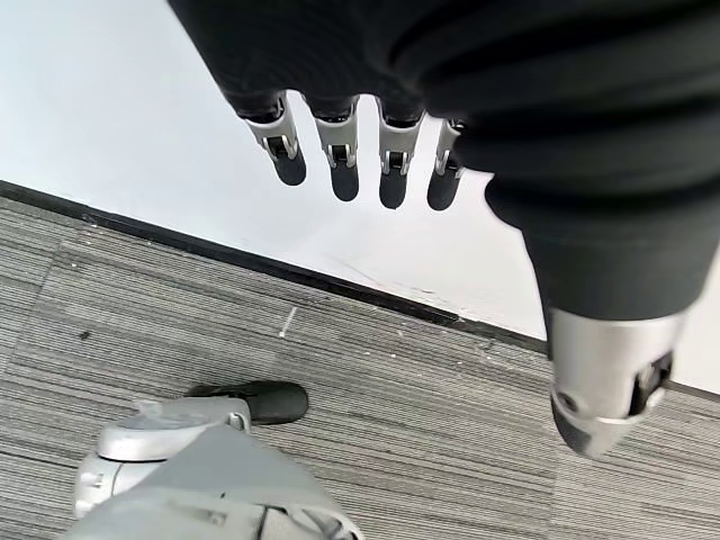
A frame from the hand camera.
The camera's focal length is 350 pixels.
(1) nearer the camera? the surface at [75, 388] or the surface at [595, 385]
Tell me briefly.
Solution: Going with the surface at [595, 385].
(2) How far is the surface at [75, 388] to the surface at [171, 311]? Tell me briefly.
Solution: Just about 16.7 cm.
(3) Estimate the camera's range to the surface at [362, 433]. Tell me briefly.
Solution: Approximately 59.1 cm.
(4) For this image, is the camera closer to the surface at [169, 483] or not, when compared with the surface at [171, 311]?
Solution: yes
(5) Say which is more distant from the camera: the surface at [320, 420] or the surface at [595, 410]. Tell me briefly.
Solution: Probably the surface at [320, 420].
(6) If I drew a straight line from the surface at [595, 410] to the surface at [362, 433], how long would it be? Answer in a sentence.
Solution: My estimate is 54.9 cm.
